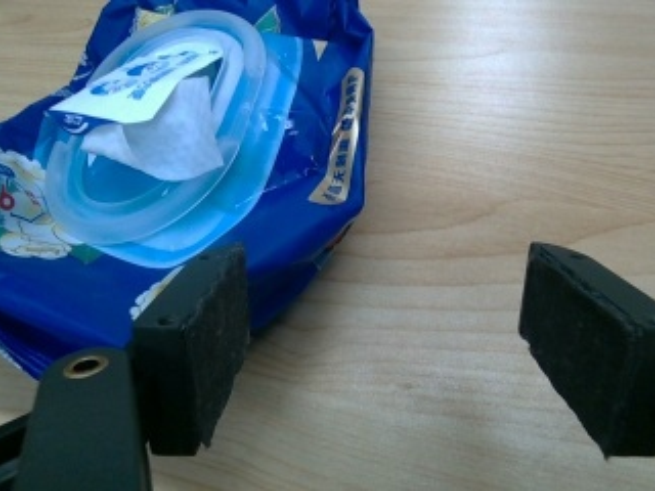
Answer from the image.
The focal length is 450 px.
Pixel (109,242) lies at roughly 161 mm from the camera.
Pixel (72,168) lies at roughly 171 mm from the camera.
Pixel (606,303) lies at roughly 71 mm from the camera.
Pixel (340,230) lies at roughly 147 mm from the camera.
